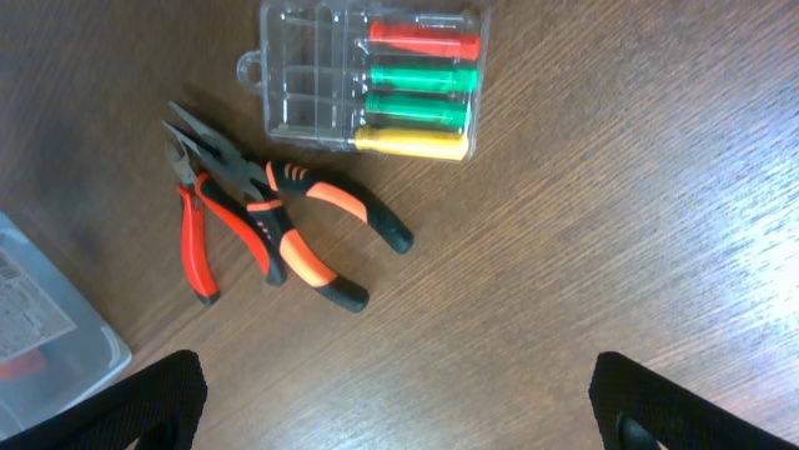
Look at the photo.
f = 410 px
- Relative to my fingertips, how far to the side is the pliers at pixel (270, 179)? Reply in plain English.
- The side offset from the fingertips to the pliers at pixel (270, 179) works out to 0.072 meters to the left.
- From the fingertips, how far forward (along the gripper axis) is the pliers at pixel (270, 179)? Reply in plain English.
- The remaining forward travel before the fingers are even with the pliers at pixel (270, 179) is 0.145 meters.
